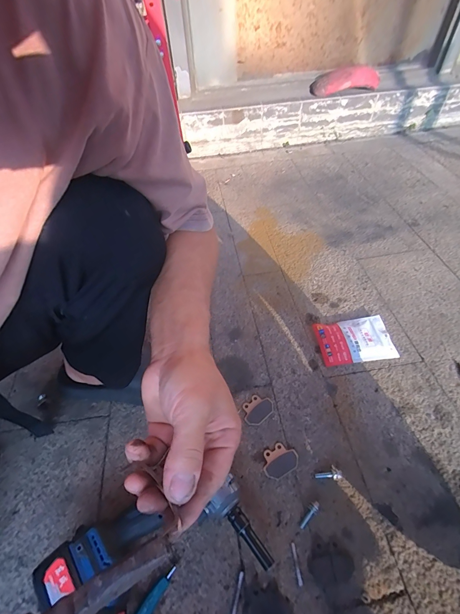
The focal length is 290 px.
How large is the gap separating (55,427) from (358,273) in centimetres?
70.9

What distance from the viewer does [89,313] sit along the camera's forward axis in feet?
0.977

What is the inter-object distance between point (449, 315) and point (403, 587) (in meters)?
0.482

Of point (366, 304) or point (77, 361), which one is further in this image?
point (366, 304)

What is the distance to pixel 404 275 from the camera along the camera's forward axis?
70.2 centimetres

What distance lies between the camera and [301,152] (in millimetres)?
1101

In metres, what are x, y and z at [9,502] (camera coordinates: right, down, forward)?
(-0.335, 0.297, 0.447)

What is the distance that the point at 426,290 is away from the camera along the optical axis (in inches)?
26.26

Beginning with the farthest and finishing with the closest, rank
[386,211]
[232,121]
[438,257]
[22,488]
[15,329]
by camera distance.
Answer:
[232,121] > [386,211] > [438,257] > [22,488] > [15,329]

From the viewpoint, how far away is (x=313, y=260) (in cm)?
74.9

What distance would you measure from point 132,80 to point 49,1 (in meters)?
0.055

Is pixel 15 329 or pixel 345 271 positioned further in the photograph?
pixel 345 271

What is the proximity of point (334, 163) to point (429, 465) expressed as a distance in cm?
94.3

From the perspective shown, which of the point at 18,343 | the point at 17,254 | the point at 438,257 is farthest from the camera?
the point at 438,257

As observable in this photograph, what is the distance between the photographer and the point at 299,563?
38.6cm

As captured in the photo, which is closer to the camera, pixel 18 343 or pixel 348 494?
pixel 18 343

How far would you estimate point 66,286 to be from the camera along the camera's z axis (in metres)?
0.256

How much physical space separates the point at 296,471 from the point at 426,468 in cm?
19.7

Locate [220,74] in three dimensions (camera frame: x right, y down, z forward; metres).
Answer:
(-0.033, -0.787, 0.999)

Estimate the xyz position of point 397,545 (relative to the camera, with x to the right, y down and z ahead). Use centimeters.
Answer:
(22.4, 31.8, 39.3)

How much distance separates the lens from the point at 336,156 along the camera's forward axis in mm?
1076

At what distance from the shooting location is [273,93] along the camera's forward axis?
1.046 m

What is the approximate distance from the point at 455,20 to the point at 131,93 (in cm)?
131.3
